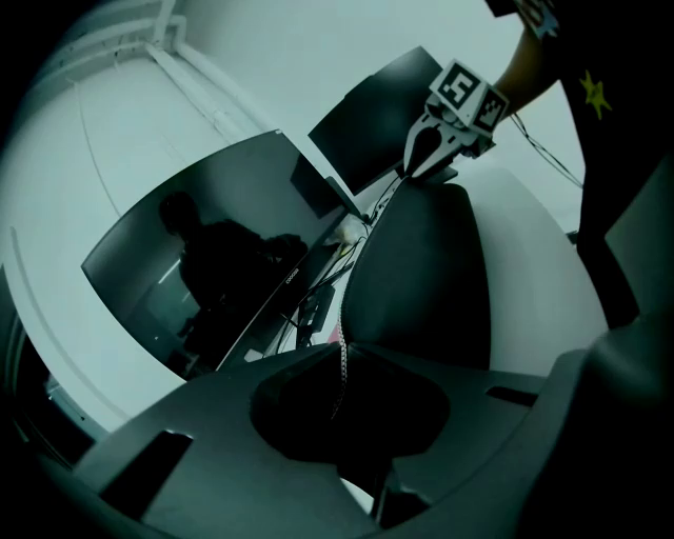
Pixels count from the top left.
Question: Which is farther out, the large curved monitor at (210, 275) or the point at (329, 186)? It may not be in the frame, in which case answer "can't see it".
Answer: the point at (329, 186)

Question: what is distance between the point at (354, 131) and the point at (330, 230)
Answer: 391 millimetres

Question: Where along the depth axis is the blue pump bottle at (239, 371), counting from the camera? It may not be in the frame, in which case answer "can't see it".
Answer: can't see it

